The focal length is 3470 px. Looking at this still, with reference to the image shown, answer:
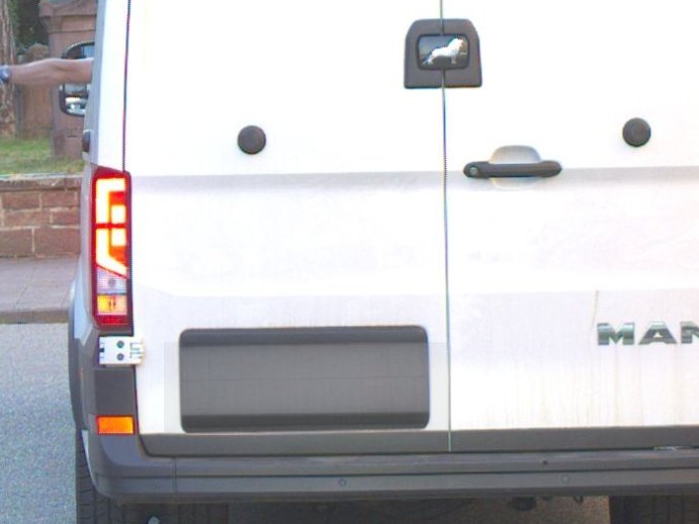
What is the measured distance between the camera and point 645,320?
29.8 ft

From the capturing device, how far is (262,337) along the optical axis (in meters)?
9.10

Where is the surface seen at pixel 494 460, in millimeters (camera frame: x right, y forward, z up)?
(375, 9102, -514)

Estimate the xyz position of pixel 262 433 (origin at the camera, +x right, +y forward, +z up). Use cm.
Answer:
(-23, 909, -44)

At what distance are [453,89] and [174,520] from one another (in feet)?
5.23

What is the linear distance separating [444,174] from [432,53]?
0.32 meters

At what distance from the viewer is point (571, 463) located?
29.8 ft

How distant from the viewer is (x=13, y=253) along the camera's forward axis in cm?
2543

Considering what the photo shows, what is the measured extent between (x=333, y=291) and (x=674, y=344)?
90cm

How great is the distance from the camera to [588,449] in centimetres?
911

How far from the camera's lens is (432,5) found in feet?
29.7

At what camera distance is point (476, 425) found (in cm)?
909

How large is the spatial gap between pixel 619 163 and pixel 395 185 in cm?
59

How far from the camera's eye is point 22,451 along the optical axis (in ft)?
47.1

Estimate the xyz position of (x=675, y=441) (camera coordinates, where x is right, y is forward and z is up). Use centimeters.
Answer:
(85, 916, -47)

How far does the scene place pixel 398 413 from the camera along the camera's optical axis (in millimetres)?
9075
